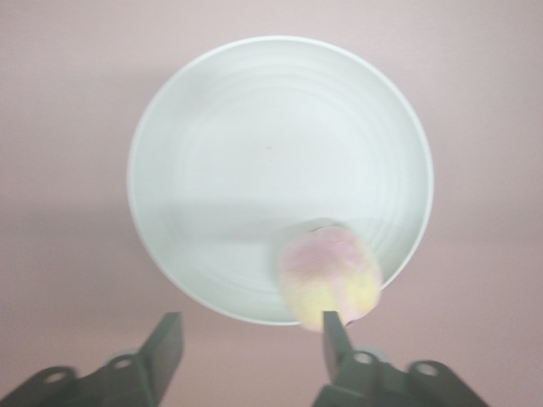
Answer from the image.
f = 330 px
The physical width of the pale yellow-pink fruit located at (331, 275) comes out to 7.0 cm.
